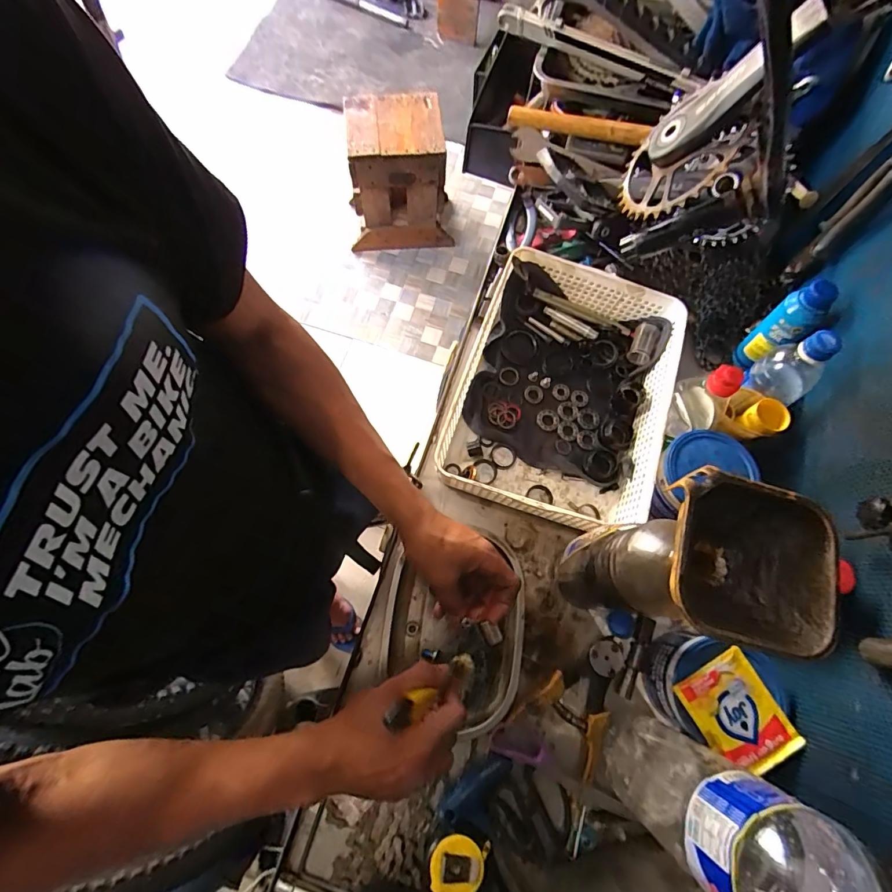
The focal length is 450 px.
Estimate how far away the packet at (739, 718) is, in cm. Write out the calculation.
Edges: (703, 665), (775, 768)
Real size ≈ 11.9 cm
Size in the image = √((775 − 703)² + (768 − 665)²) = 126 px
Distance from the camera = focal length × real size ÷ size in the image = 450 × 11.9 ÷ 126 = 42.5 cm
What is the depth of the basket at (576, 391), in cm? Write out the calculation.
Edges: (613, 275), (533, 516)
Real size ≈ 32.7 cm
Size in the image = √((613 − 533)² + (516 − 275)²) = 254 px
Distance from the camera = focal length × real size ÷ size in the image = 450 × 32.7 ÷ 254 = 57.9 cm
